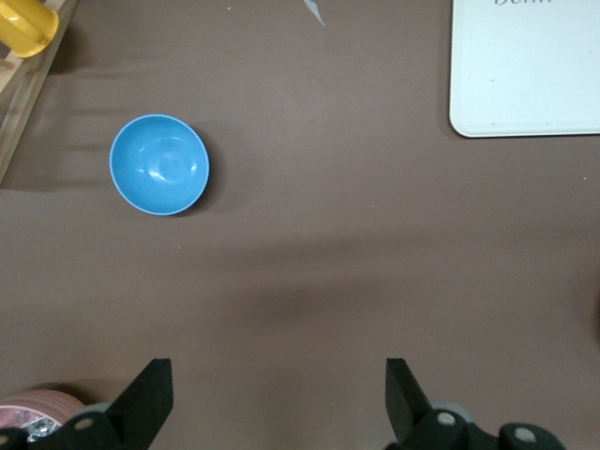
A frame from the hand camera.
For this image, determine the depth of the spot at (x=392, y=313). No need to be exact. 57 centimetres
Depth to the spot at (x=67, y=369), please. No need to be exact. 59 centimetres
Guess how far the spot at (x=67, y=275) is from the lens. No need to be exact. 56 centimetres
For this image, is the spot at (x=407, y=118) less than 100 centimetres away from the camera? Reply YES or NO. YES
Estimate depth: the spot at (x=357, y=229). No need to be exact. 55 centimetres
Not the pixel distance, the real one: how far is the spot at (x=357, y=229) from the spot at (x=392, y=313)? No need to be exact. 15 centimetres
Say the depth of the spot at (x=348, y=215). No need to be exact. 55 centimetres
